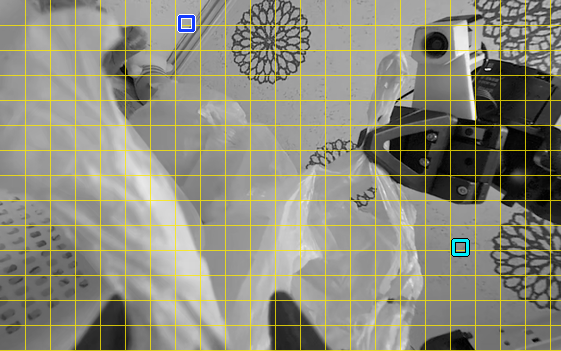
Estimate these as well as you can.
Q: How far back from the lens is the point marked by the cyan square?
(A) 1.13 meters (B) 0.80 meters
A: B
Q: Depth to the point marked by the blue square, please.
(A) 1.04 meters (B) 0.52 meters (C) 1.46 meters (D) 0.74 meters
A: D
